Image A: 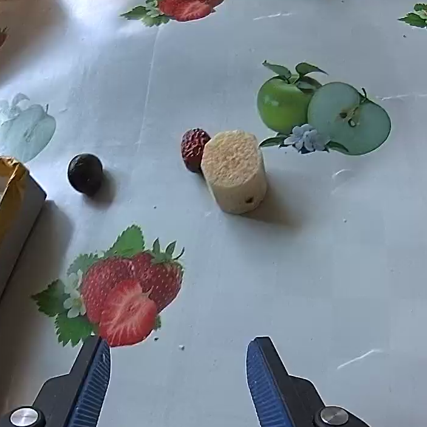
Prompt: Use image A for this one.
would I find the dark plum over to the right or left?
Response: Left

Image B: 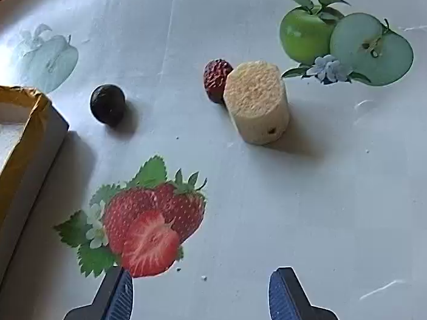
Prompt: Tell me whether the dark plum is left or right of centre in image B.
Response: Left

